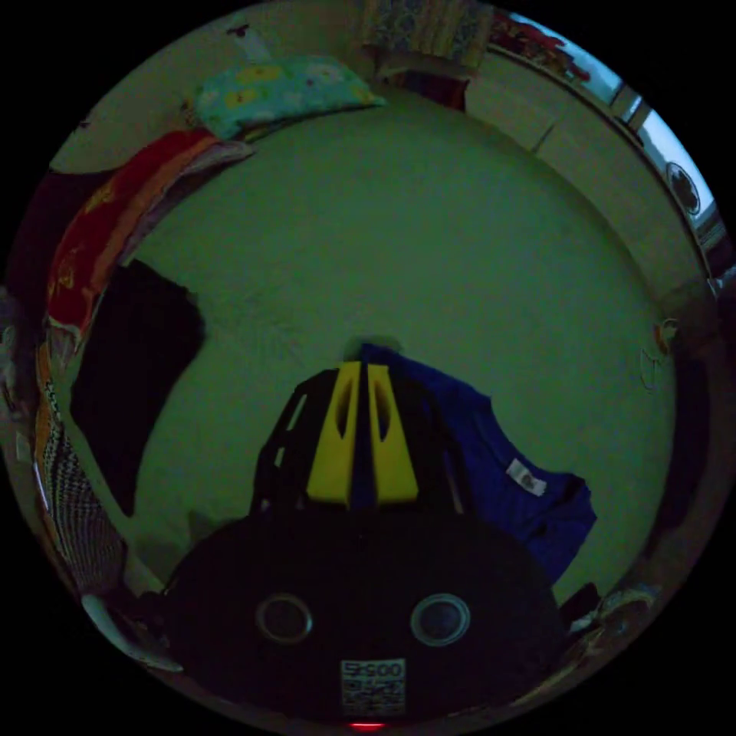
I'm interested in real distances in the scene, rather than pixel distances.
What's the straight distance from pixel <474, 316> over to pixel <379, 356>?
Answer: 17.3 centimetres
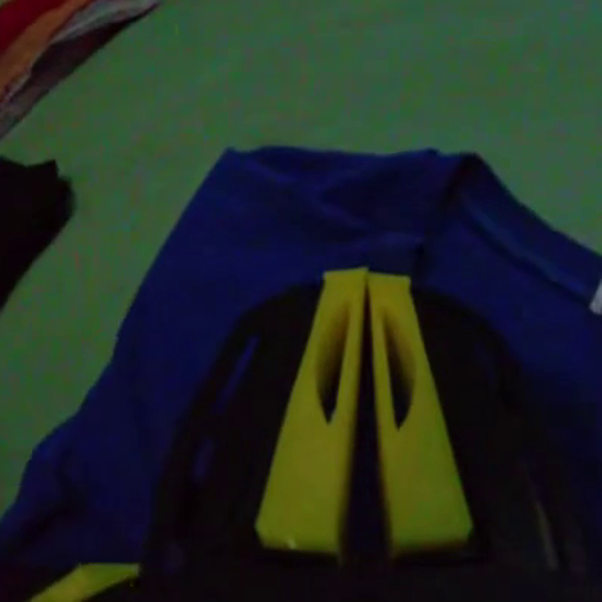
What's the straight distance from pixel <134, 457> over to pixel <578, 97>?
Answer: 43.6 centimetres
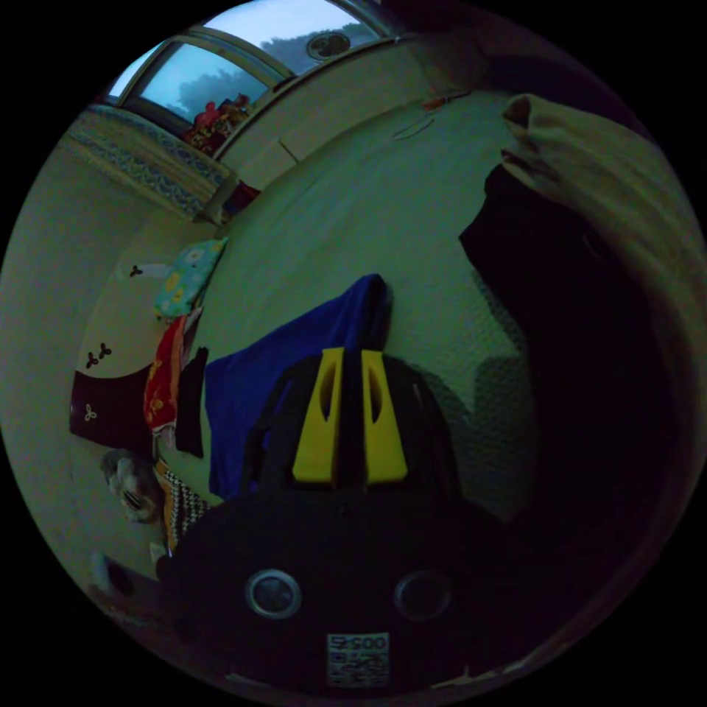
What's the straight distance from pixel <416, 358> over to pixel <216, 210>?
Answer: 275.5 centimetres
